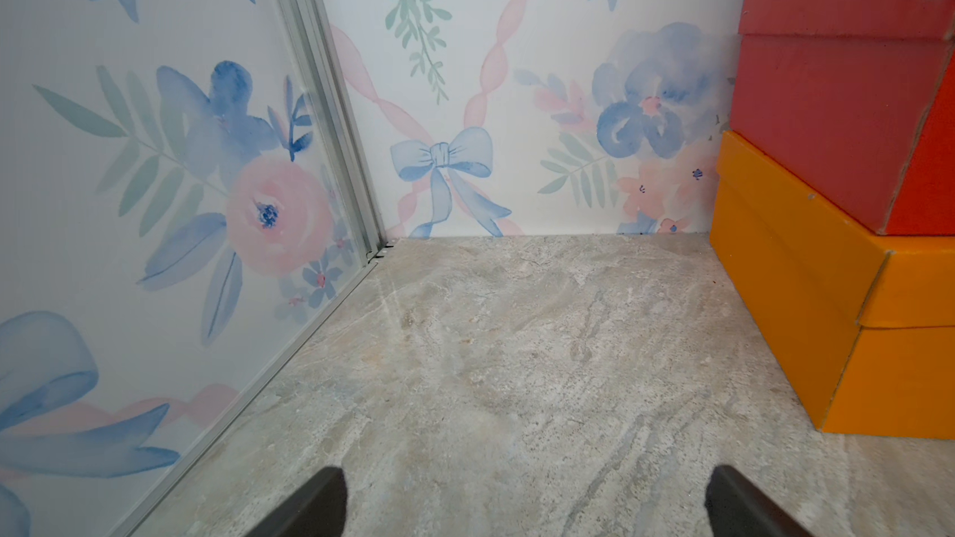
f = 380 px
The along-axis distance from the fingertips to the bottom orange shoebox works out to 9.0 centimeters.
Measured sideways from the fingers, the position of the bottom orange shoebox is 19.3 centimeters right.
